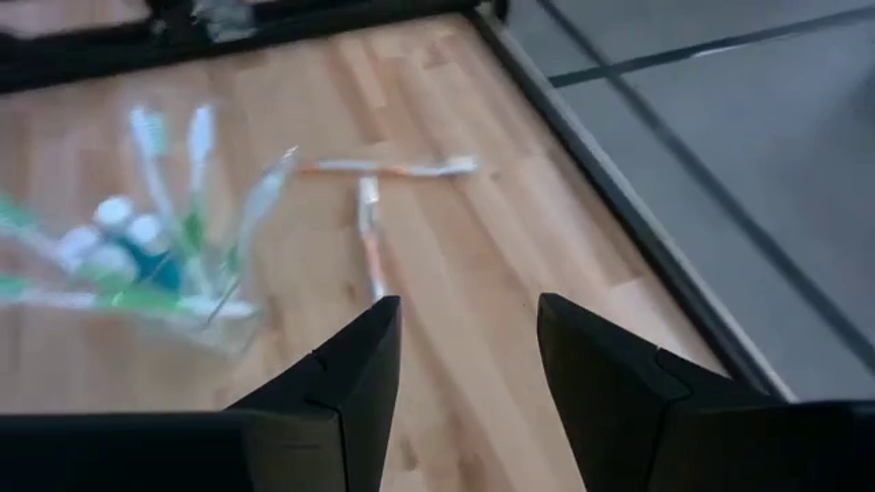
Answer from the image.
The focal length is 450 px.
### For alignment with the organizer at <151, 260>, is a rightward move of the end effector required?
nope

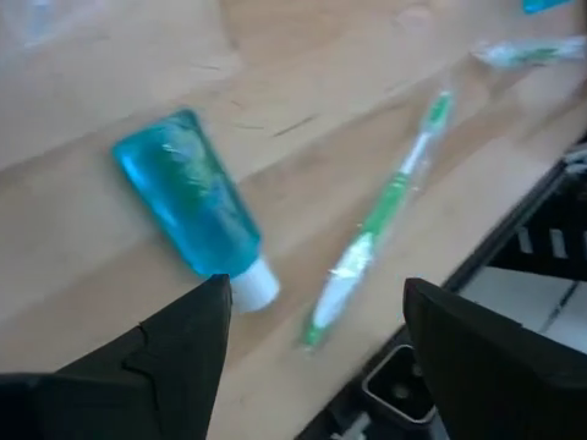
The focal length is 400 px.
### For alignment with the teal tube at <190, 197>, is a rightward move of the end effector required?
nope

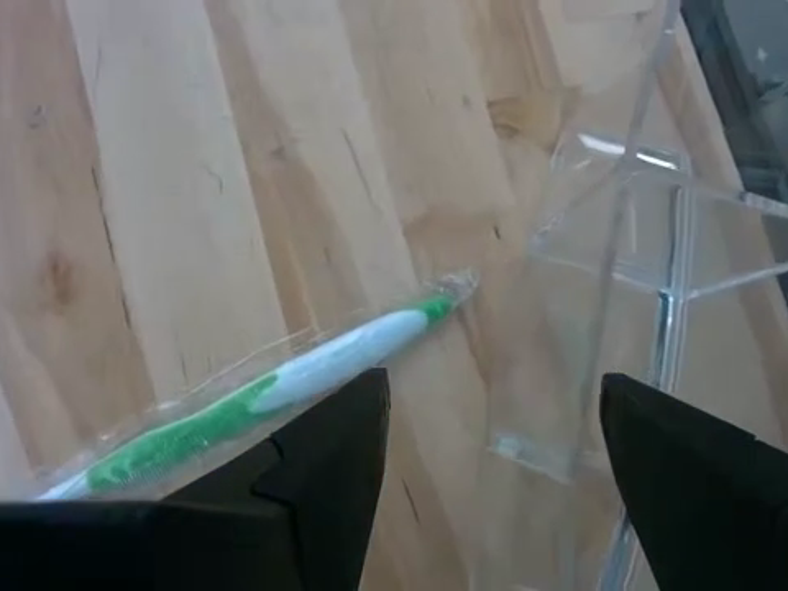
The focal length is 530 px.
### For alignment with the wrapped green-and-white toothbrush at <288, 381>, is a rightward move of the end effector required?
nope

